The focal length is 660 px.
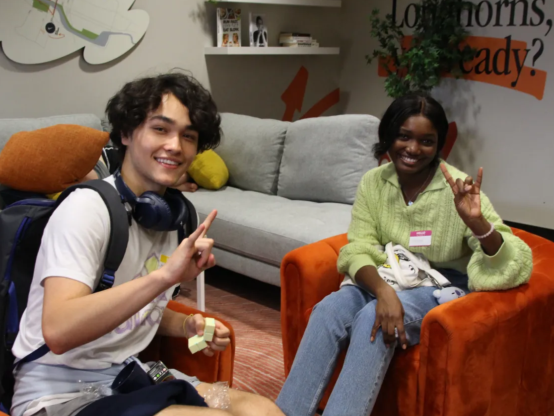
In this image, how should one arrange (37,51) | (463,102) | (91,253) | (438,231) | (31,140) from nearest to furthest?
(91,253)
(438,231)
(31,140)
(37,51)
(463,102)

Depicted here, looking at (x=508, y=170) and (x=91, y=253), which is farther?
(x=508, y=170)

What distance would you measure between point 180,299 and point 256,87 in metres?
2.41

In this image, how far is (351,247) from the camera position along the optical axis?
2.13 m

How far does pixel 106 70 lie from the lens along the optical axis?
4.50 meters

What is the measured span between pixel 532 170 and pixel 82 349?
12.9 feet

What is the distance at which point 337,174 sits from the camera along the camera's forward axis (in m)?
3.48

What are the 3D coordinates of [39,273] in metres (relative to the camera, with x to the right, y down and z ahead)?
(-0.46, 0.12, 1.25)

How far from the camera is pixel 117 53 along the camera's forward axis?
4.49m

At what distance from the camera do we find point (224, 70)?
16.9ft

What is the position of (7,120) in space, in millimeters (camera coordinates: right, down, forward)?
(-1521, -493, 3683)

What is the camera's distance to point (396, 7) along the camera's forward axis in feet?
17.5

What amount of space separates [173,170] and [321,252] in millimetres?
983

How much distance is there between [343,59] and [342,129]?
2.49 m

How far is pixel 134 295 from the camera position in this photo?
1175 mm

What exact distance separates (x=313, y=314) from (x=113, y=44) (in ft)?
10.1

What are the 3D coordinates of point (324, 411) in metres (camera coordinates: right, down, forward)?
(0.14, 0.58, 1.87)

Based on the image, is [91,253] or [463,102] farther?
[463,102]

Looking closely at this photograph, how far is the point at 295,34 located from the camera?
528 centimetres

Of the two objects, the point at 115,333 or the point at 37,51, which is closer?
the point at 115,333

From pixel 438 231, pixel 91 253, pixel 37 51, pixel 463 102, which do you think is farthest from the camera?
pixel 463 102

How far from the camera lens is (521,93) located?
4.59 meters

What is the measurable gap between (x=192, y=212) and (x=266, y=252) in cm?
169
